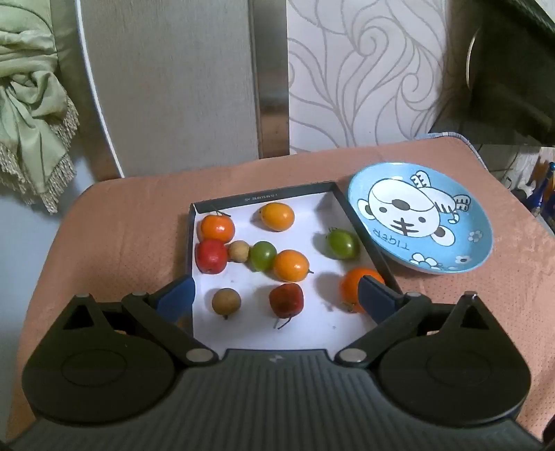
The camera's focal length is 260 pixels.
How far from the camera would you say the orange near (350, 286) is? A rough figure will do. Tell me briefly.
The distance between the lens and the orange near (350, 286) is 20 cm.
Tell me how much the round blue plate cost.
I can't tell the plate's price from a photo.
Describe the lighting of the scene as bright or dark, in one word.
Bright
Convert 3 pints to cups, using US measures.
6 cups
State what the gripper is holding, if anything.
Nothing
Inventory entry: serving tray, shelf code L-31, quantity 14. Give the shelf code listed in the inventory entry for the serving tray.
L-31
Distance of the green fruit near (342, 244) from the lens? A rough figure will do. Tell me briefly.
Seen from the camera, the green fruit near (342, 244) lies at a depth of 25 cm.
